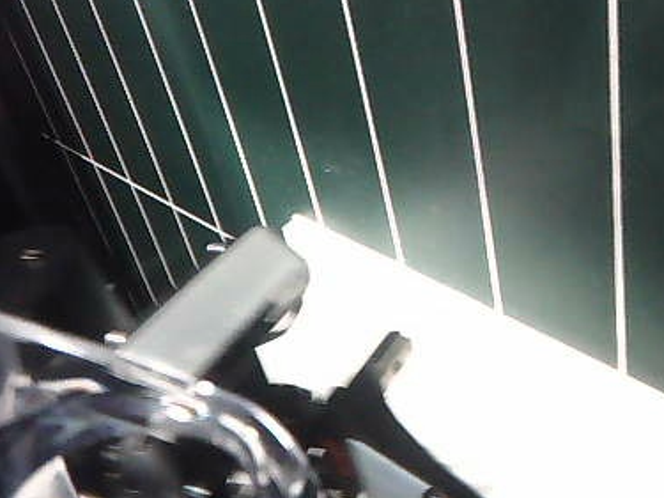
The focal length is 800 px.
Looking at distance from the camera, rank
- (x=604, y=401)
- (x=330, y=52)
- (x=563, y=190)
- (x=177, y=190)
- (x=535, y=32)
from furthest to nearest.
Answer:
1. (x=177, y=190)
2. (x=330, y=52)
3. (x=604, y=401)
4. (x=563, y=190)
5. (x=535, y=32)

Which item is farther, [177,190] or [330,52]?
[177,190]

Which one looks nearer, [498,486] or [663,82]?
[663,82]

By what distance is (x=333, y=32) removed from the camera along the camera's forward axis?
0.415 meters

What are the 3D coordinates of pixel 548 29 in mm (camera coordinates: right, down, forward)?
(84, -86, 306)

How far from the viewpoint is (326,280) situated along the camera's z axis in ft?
1.802

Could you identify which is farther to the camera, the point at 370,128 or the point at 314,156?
the point at 314,156

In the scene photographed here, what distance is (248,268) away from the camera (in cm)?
25.4

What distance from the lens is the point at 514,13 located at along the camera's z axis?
1.031 ft

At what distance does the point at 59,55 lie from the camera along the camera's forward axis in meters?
0.755

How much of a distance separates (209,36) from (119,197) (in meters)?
0.362

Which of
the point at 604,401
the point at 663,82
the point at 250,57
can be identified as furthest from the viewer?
the point at 250,57

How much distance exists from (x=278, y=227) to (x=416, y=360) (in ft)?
0.513

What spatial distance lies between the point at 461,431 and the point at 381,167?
0.506 ft

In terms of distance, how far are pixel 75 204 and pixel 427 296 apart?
2.047 feet

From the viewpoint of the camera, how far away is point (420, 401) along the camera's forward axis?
47.6 centimetres

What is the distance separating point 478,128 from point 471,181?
0.034m

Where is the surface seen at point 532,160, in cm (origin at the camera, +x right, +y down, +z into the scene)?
(8.9, -4.0, 35.3)

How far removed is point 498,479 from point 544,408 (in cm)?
4.6

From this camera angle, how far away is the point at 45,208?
1.024 m

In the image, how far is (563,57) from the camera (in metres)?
0.307

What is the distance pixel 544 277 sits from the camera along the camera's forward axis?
15.37 inches

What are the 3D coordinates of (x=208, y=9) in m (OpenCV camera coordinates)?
(-0.077, -0.148, 0.503)
